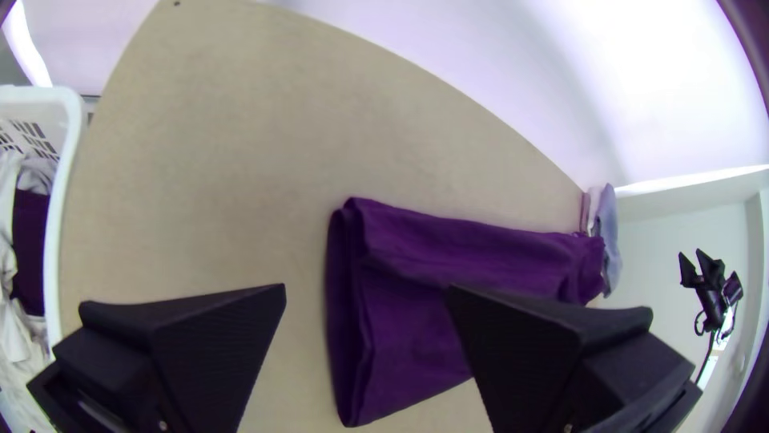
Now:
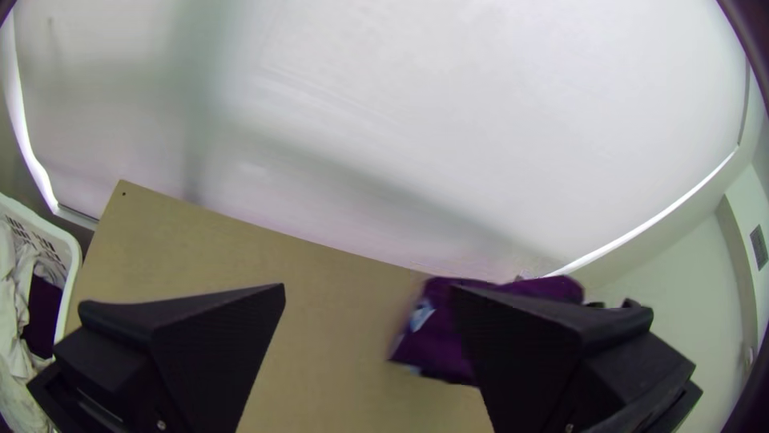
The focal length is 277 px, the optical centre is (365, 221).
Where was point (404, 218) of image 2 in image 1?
[540, 90]
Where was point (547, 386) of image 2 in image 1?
on the gripper
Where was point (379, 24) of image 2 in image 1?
out of view
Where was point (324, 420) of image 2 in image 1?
hidden
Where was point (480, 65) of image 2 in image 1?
out of view
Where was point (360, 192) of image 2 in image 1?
[517, 47]
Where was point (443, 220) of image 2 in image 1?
[572, 104]
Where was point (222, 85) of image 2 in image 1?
out of view
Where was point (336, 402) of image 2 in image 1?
hidden
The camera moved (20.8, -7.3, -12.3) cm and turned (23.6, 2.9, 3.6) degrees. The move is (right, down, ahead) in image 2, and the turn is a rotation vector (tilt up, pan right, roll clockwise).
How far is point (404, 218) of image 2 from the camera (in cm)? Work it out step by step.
Same point in image 1: (540, 90)
Lens distortion: too large to triangulate
Depth ≈ 60.1 cm
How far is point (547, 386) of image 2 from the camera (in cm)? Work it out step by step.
Same point in image 1: it moves with the camera, so can't triangulate
Depth ≈ 4.7 cm
